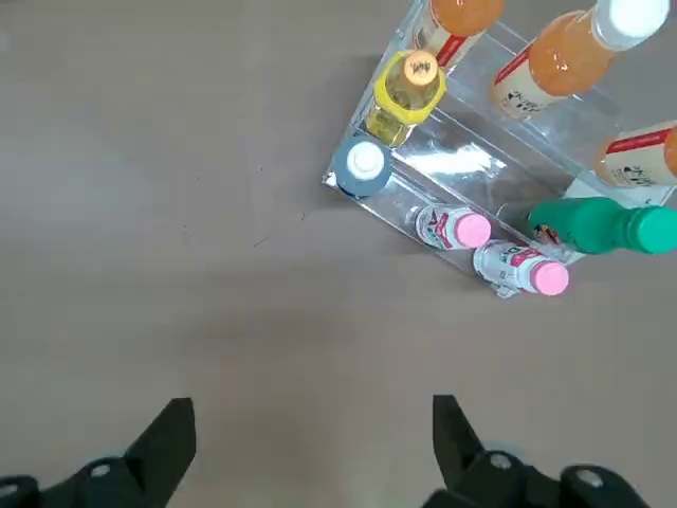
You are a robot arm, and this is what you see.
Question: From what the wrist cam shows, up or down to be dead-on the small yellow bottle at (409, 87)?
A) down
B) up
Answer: B)

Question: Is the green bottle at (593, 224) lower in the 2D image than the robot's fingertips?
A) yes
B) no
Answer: B)

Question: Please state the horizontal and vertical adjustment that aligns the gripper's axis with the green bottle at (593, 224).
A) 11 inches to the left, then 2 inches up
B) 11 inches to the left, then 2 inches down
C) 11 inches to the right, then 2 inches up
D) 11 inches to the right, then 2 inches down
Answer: C)

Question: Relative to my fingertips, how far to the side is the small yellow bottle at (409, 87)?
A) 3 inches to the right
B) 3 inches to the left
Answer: A)

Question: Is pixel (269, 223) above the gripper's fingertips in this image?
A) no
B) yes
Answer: B)

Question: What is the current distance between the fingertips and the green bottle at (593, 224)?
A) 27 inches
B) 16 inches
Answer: B)

